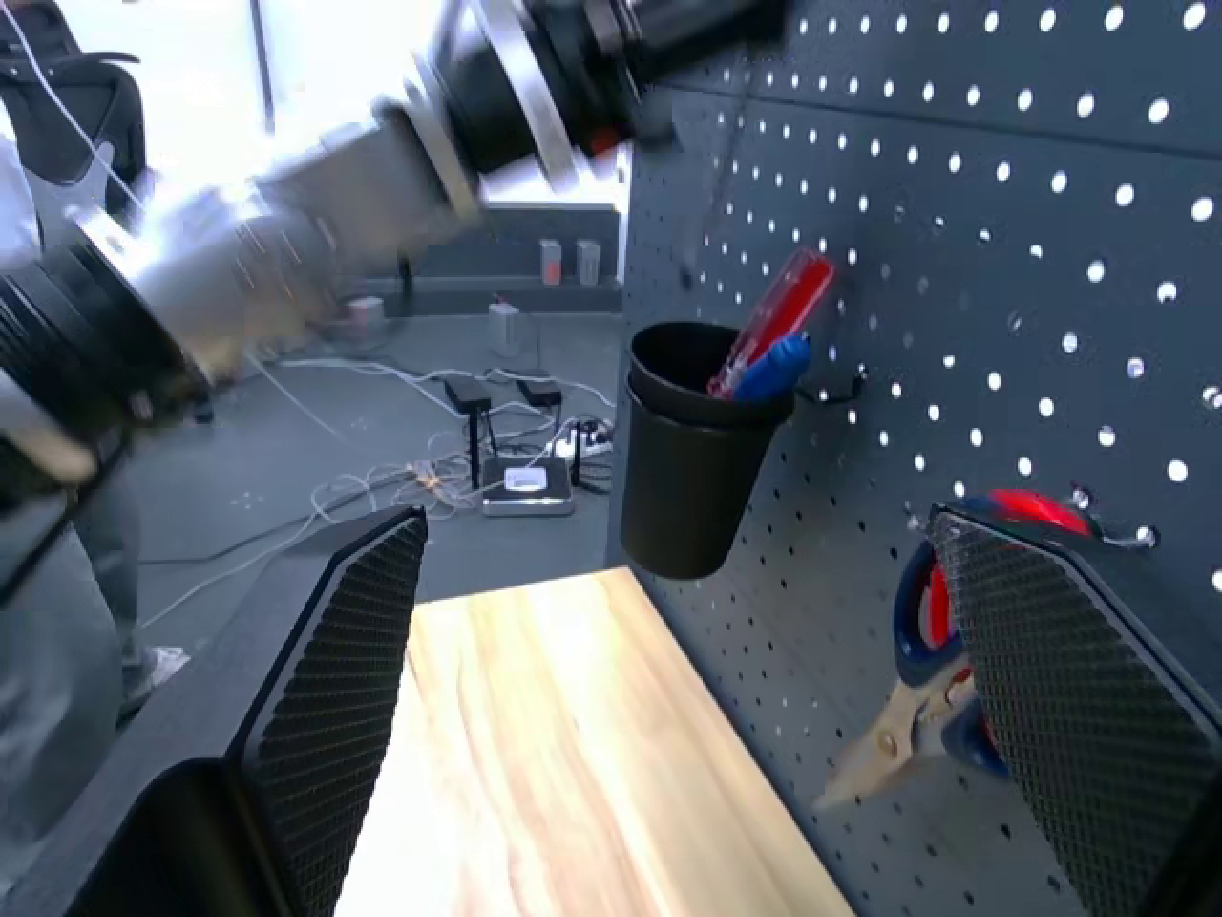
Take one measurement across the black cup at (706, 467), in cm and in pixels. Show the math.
Physical size ≈ 12.1 cm
Edges: (701, 575), (714, 325)
Size in pixels = √((714 - 701)² + (575 - 325)²) = 250 px
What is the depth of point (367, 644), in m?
0.08
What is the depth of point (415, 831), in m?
0.42
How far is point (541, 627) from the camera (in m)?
0.59
